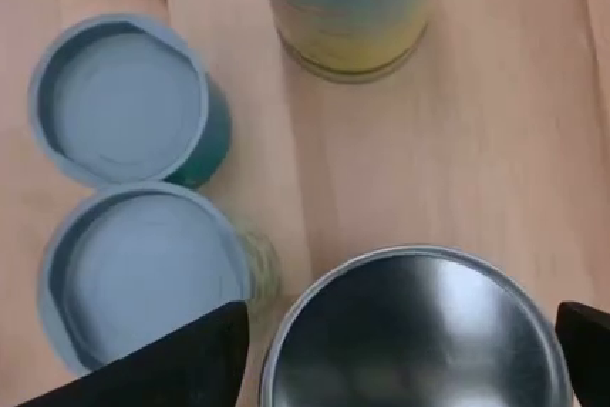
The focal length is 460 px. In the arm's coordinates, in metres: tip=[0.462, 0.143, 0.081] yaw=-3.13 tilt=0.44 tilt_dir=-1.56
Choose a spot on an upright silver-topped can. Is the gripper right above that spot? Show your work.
Upright silver-topped can: pixel (415, 372)
Spot straight below the gripper: (408, 318)
Offset right in the picture ≈ 0.002 m
Offset up in the picture ≈ -0.011 m
Picture right, in the arm's axes = (cos(yaw), sin(yaw)) = (cos(-3.13), sin(-3.13)) = (-1.000, -0.012)
Picture up, in the arm's axes = (-sin(yaw), cos(yaw)) = (0.012, -1.000)
Move = offset right × picture right + offset up × picture up = 0.002 × (-1.000, -0.012) + (-0.011) × (0.012, -1.000) = (-0.002, 0.011) m
New position = tip + move = (0.462, 0.143) + (-0.002, 0.011) = (0.460, 0.154) m
Distance to move = √((-0.002)² + 0.011²) = 0.011 m
Lined up (within 0.02 m)? 0.011 < 0.02, so yes
